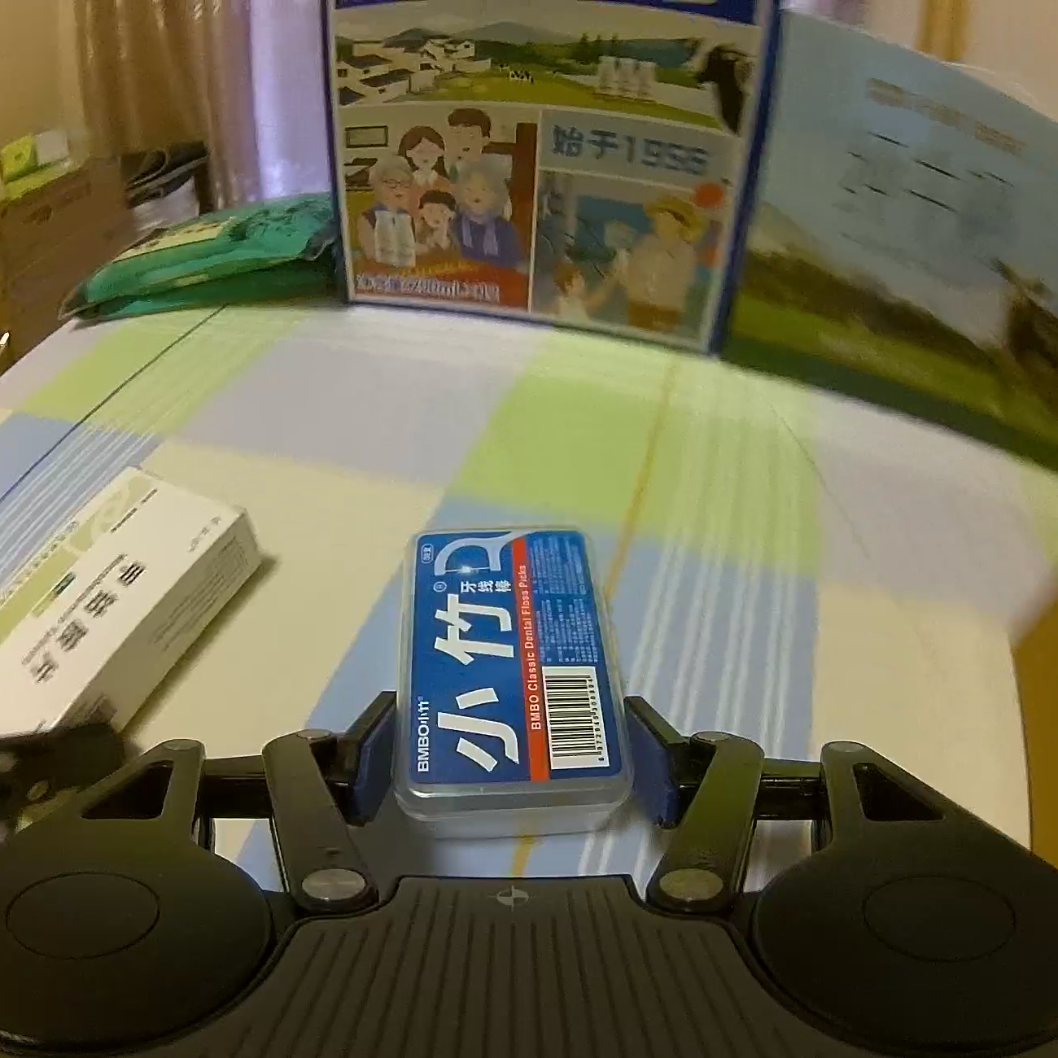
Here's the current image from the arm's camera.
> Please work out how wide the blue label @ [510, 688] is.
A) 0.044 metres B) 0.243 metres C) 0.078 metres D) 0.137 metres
A
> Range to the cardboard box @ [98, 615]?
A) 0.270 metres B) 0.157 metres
B
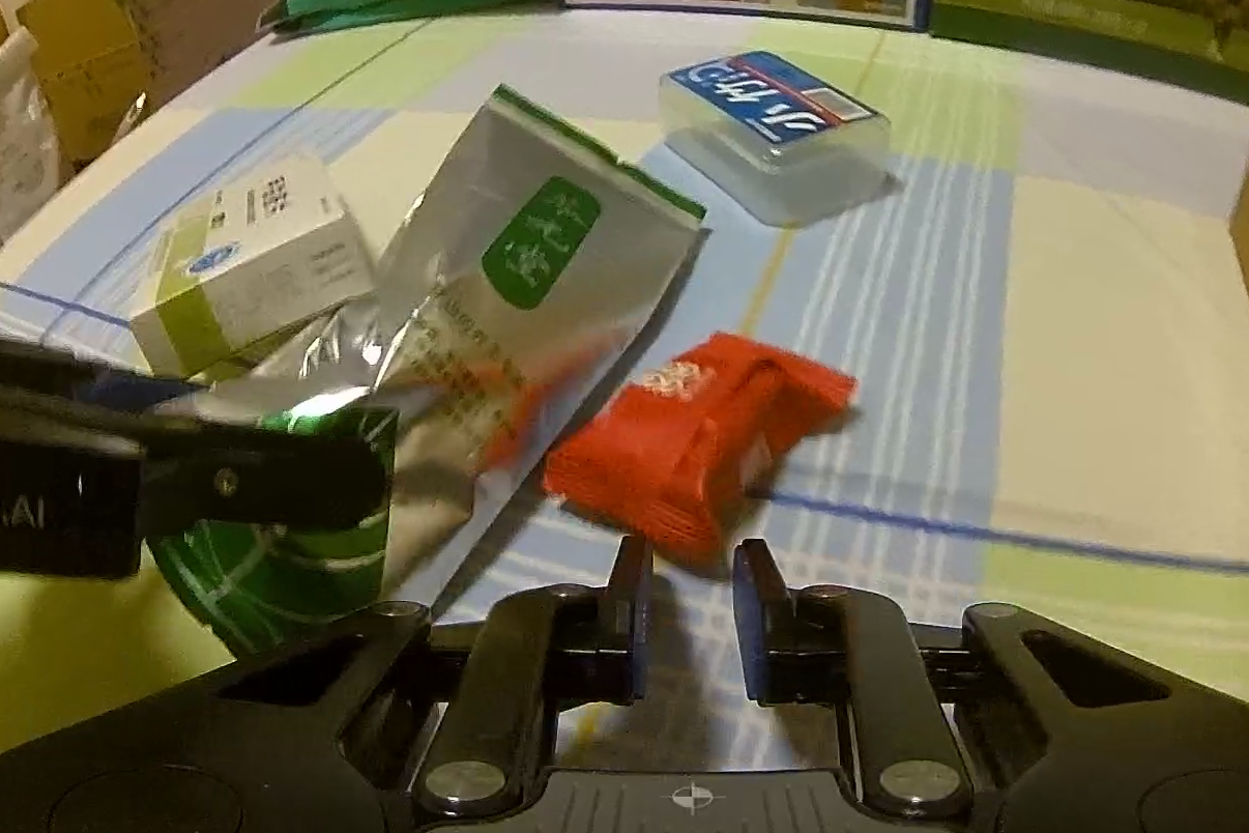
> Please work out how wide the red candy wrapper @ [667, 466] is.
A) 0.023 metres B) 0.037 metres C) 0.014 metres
B
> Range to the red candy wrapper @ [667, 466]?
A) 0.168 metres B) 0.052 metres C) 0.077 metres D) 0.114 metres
A
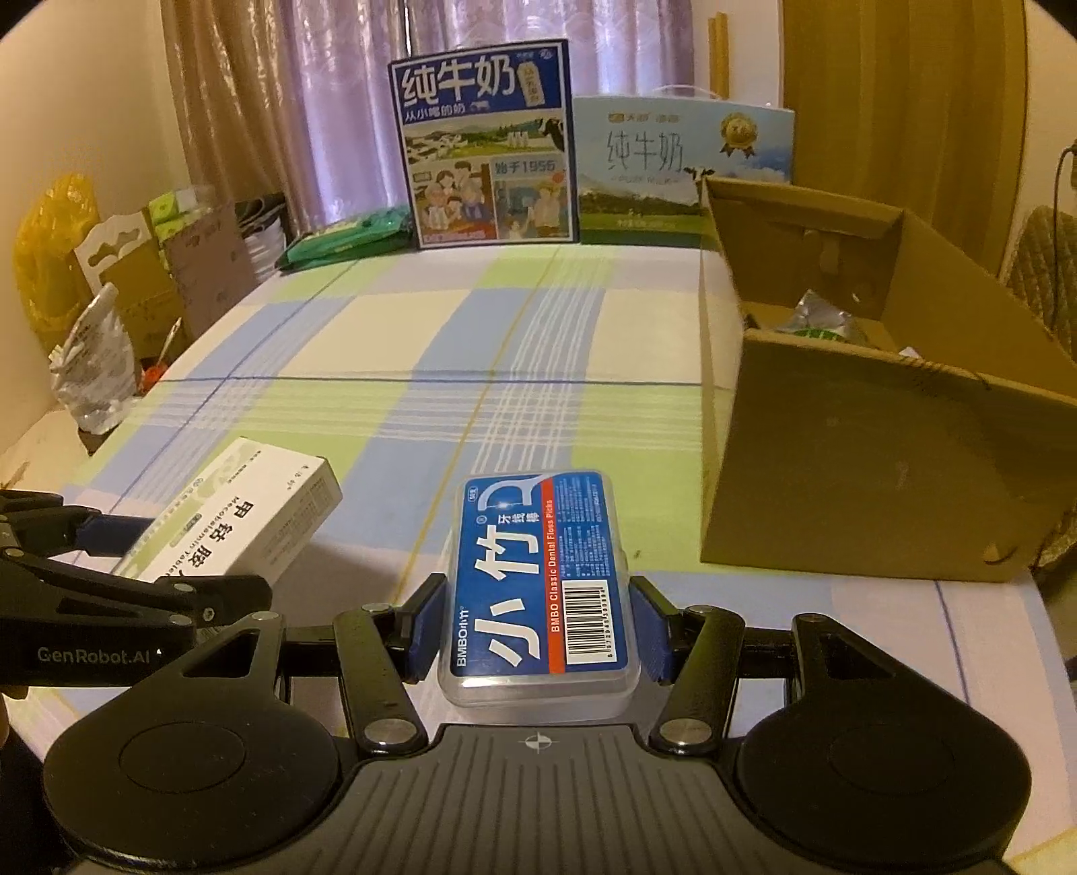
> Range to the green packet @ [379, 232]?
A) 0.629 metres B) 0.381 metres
A
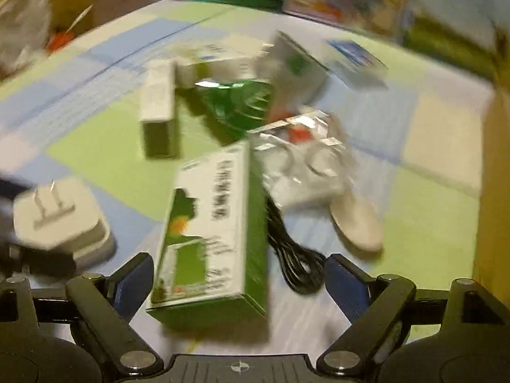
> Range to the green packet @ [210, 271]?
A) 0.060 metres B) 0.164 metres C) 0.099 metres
B
